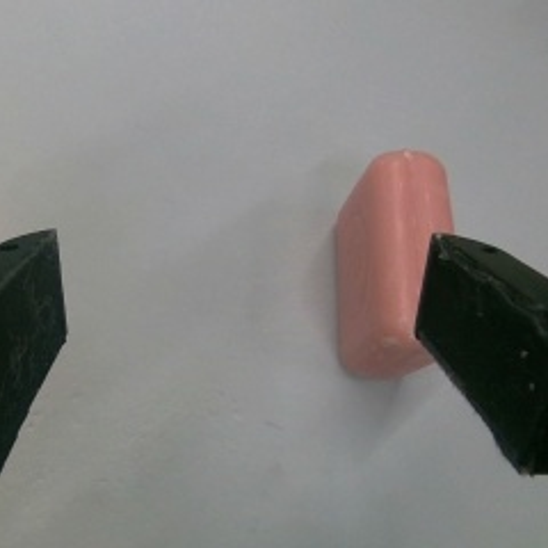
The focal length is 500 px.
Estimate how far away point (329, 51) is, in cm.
27.4
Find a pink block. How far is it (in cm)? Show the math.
Location: (396, 211)
Edges: (393, 154), (393, 375)
Apparent size = 375 - 154 = 221 px
True size ≈ 8.0 cm
Distance from the camera = focal length × true size / apparent size = 500 × 8.0 / 221 = 18.1 cm
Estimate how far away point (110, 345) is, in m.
0.199
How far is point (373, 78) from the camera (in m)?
0.267
